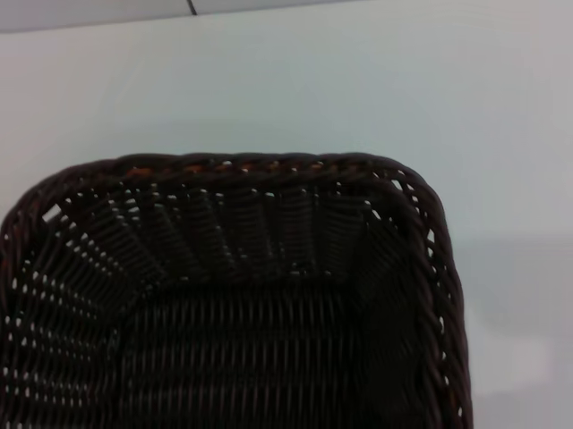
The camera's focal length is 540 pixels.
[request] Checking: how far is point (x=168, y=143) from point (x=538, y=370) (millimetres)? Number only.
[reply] 271
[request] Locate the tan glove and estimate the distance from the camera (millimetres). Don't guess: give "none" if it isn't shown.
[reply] none
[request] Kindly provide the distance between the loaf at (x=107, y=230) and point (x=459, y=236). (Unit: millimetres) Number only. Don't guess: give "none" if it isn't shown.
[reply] none
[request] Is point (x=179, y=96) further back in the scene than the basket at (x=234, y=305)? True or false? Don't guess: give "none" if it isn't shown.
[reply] True.
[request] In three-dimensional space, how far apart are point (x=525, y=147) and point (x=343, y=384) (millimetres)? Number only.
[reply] 189
